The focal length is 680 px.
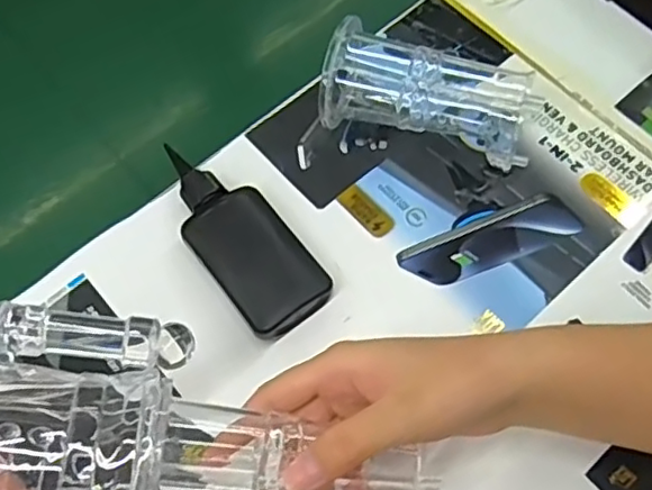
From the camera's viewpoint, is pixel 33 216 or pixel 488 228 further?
pixel 33 216

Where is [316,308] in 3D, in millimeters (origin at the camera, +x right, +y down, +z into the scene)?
(-6, 38, 405)

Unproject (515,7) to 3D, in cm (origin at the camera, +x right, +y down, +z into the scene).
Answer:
(13.8, -17.3, 49.5)

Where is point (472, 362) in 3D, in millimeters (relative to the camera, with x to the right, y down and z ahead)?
(66, 53, 307)

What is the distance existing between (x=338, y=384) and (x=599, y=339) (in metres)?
0.12

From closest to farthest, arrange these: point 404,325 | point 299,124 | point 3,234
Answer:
1. point 404,325
2. point 299,124
3. point 3,234

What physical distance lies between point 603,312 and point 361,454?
0.656 ft

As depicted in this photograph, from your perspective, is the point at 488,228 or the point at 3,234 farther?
the point at 3,234

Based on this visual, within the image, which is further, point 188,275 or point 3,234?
point 3,234

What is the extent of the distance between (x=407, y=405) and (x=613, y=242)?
210 mm

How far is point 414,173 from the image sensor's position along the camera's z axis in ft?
1.47

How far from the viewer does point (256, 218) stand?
426 mm

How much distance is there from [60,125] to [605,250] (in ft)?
2.58

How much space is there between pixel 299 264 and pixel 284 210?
42 millimetres

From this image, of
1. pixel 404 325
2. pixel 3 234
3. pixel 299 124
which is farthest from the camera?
pixel 3 234

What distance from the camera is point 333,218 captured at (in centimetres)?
43.7

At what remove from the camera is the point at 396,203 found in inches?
17.30

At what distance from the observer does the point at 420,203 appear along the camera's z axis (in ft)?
1.44

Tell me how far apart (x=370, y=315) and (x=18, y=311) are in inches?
7.80

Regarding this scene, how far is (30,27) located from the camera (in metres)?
0.88

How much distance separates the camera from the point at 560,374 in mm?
303

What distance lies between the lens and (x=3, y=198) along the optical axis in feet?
3.04

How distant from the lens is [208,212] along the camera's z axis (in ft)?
1.39
